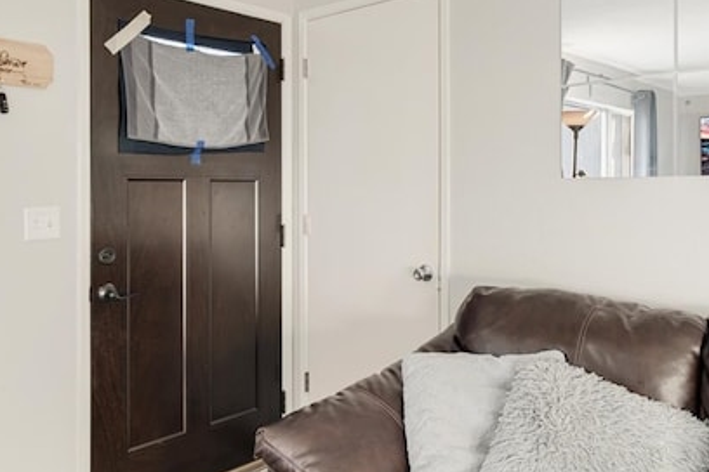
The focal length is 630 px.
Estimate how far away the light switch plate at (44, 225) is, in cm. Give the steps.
Edge pixels: (22, 223), (60, 223)
True size ≈ 13.6 cm
Size in the image = 60 - 22 = 38 px
Distance = focal length · true size / size in the image = 630 · 13.6 / 38 = 225.5 cm
